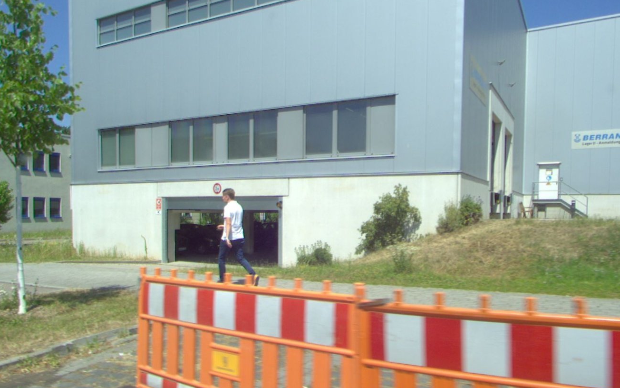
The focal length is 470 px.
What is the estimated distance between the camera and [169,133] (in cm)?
1957

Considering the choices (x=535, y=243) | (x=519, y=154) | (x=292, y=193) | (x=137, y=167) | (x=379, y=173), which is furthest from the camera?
(x=519, y=154)

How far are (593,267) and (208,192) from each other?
13.3 metres

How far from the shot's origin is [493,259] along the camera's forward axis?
10520 millimetres

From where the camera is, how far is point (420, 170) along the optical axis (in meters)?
14.2

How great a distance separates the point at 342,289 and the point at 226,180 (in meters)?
10.0

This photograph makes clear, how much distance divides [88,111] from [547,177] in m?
28.0

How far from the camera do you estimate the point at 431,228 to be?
13.9 metres

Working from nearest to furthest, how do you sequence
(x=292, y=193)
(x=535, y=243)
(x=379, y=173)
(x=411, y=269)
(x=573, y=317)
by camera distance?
(x=573, y=317), (x=411, y=269), (x=535, y=243), (x=379, y=173), (x=292, y=193)

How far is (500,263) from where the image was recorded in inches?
408

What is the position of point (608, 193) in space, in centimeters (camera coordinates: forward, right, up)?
(2712, 1742, 2)

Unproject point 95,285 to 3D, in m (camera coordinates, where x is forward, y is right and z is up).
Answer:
(9.73, -4.49, -1.86)

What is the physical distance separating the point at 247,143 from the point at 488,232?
9.35 metres

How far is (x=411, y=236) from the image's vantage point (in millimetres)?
14205

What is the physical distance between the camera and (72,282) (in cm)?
1063

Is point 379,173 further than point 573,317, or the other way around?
point 379,173

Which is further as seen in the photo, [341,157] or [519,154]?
[519,154]

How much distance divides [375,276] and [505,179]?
16.9 m

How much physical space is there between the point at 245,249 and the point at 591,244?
25.1ft

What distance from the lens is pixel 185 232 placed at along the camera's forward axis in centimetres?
2479

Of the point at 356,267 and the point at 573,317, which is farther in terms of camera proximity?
the point at 356,267

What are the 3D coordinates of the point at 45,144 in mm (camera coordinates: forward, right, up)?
(7405, -4134, 729)

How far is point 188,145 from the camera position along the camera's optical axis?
21.0 m
